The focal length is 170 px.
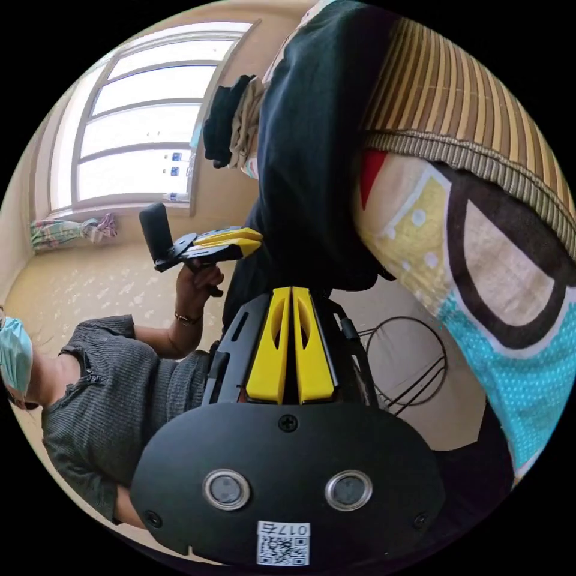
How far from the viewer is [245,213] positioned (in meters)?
1.603
